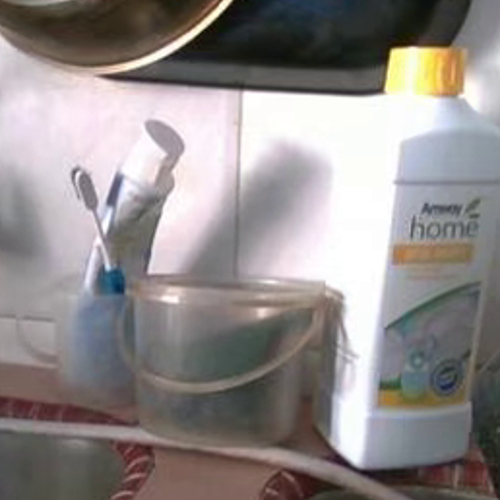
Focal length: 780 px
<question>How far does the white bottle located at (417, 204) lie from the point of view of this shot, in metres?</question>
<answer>I'd say 0.39m.</answer>
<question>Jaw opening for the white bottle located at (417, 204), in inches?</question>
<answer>My estimate is 3in.</answer>
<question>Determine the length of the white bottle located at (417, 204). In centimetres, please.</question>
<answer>I'd guess 22cm.</answer>
